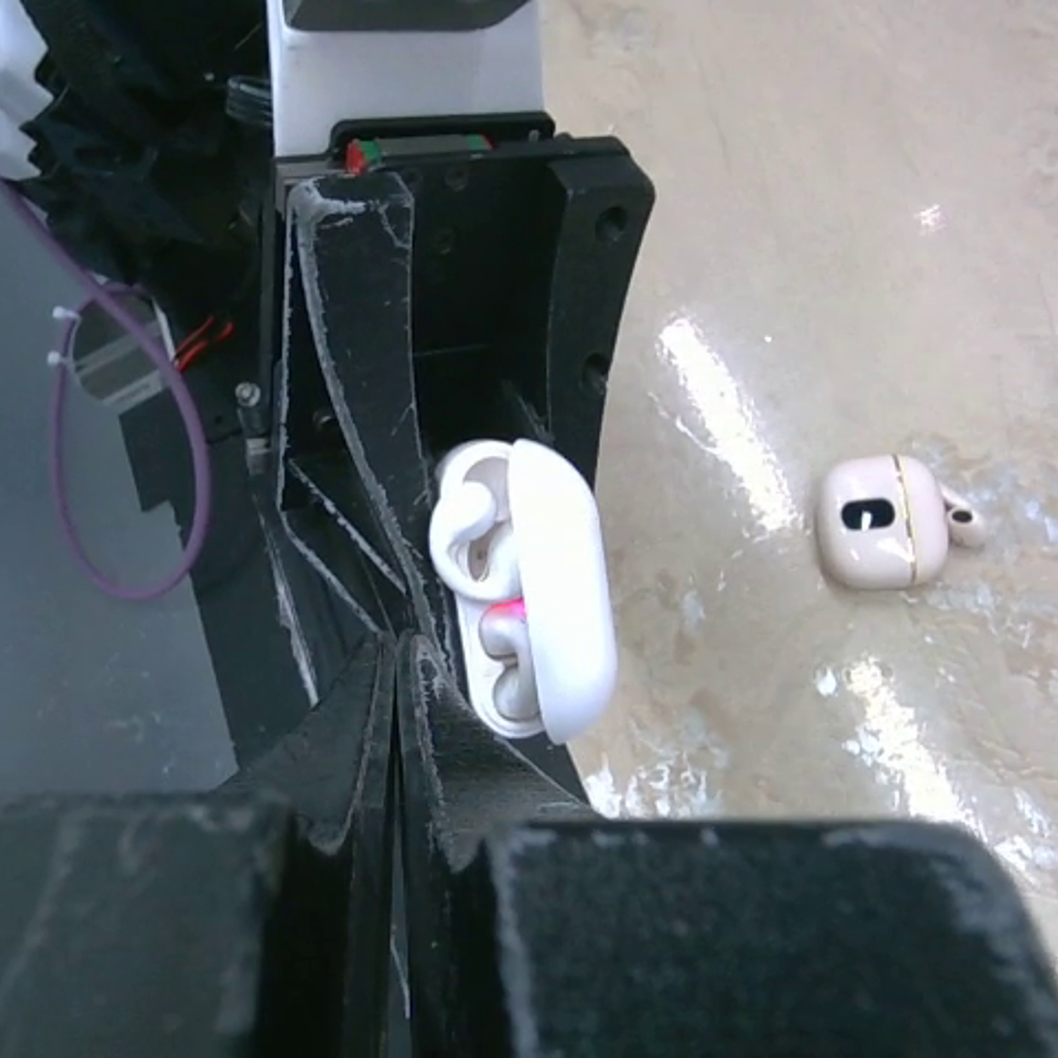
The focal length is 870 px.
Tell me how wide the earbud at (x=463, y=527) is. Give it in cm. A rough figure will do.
approximately 2 cm
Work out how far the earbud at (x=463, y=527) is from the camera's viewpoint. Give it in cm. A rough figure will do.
approximately 18 cm
